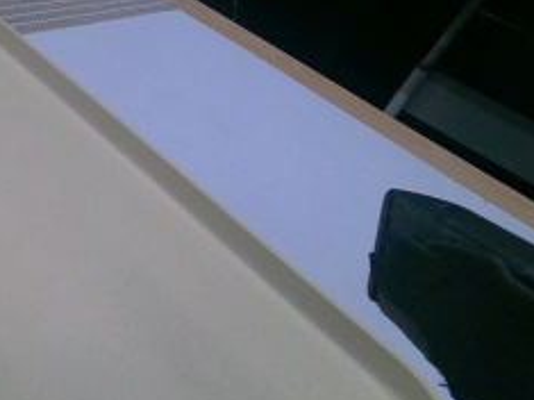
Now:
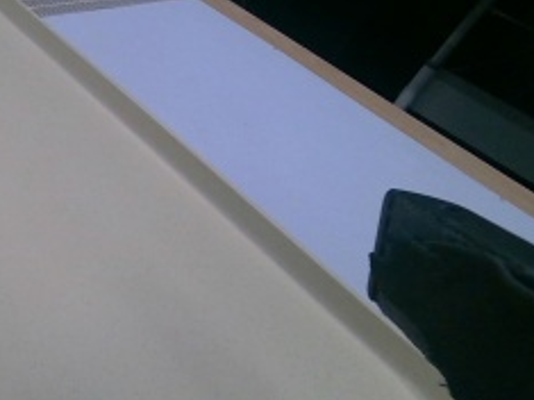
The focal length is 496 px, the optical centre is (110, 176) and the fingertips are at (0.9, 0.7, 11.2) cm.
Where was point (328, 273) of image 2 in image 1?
[309, 284]
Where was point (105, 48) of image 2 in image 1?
[88, 63]
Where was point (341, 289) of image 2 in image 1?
[322, 299]
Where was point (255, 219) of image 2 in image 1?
[237, 230]
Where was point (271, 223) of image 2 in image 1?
[252, 234]
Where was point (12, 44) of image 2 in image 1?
out of view
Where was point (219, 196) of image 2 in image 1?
[200, 208]
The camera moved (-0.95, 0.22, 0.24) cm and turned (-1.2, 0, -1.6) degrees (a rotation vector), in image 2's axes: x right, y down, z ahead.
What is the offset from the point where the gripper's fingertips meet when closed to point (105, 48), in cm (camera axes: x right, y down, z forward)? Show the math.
Same point in image 1: (88, 63)
Lens distortion: small
Without the rotation = (88, 63) rotated by (1.2, 0, 1.6) degrees = (91, 51)
Disparity in x = 91 − 105 = -14 px
Pixels from centre = 91 − 110 = -19 px
Depth = (focal length × move right − pixels from centre × move ahead) / disparity = (496 × (-0.95) − (-19) × 0.24) / (-14) = (-471.2 − (-4.56)) / (-14) = -466.64 / (-14) = 33.3 cm
Right of the camera = (x − centre x) × depth / focal length = (105 − 110) × 33.3 / 496 = -0.3 cm
Down from the camera = (y − centre y) × depth / focal length = (48 − 176) × 33.3 / 496 = -8.6 cm
From the fingertips = (right, down, depth) − fingertips = (-0.3, -8.6, 33.3) − (0.9, 0.7, 11.2) = (-1.2, -9.3, 22.1) cm
Between the fingers? no
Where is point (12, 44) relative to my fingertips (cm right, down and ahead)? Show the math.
Same point in image 1: out of view, so can't triangulate
Estimated depth ≈ 29.6 cm
Right of the camera = (x − centre x) × depth / focal length = (12 − 110) × 29.6 / 496 = -5.8 cm
Down from the camera = (y − centre y) × depth / focal length = (44 − 176) × 29.6 / 496 = -7.9 cm
From the fingertips = (right, down, depth) − fingertips = (-5.8, -7.9, 29.6) − (0.9, 0.7, 11.2) = (-6.7, -8.6, 18.4) cm
Between the fingers? no
